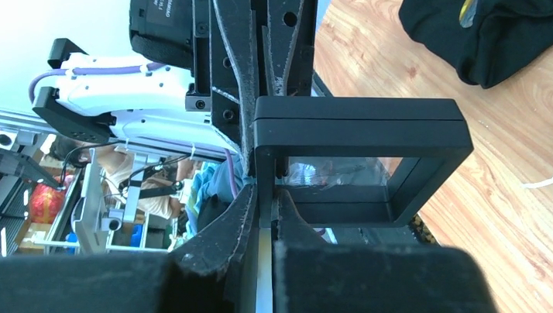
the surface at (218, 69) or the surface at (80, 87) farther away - the surface at (80, 87)
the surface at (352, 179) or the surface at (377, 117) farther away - the surface at (352, 179)
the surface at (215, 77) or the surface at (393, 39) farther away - the surface at (393, 39)
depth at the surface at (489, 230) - 29.2 cm
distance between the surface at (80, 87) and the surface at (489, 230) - 43.9 cm
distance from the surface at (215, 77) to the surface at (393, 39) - 36.5 cm
